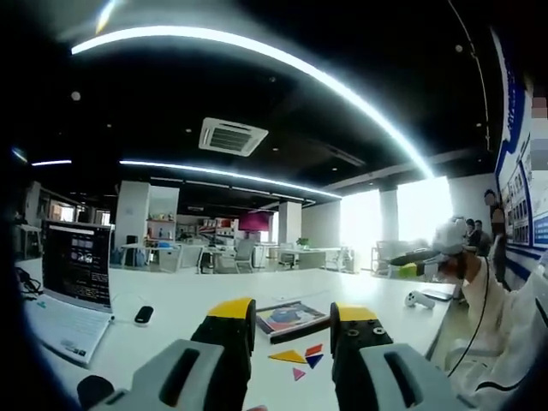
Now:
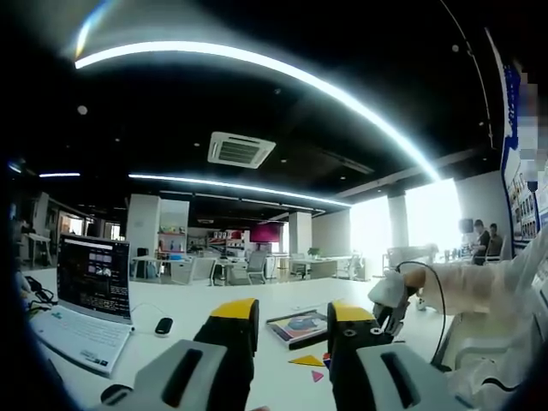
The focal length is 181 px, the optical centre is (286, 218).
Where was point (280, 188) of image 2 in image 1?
[271, 177]
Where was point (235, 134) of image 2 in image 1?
[227, 120]
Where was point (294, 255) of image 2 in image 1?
[282, 245]
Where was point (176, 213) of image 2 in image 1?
[166, 200]
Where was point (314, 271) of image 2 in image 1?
[303, 262]
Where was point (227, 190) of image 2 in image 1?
[218, 178]
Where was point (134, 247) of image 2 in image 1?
[122, 234]
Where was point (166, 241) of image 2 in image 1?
[155, 228]
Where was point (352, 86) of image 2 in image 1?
[349, 78]
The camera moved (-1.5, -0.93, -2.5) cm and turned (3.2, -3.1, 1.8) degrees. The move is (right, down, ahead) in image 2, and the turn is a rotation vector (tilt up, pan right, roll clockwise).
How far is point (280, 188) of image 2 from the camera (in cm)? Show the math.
Match in image 1: (271, 177)
Lens distortion: small
With the camera's turn undone = (271, 177) rotated by (-3.2, 3.1, -1.8) degrees = (280, 188)
Shift in x = 280 - 280 = 0 px, too small to triangulate
Depth by eye ≈ 427.7 cm
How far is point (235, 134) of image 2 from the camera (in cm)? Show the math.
Match in image 1: (227, 120)
Lens distortion: too large to triangulate
Depth by eye ≈ 212.1 cm
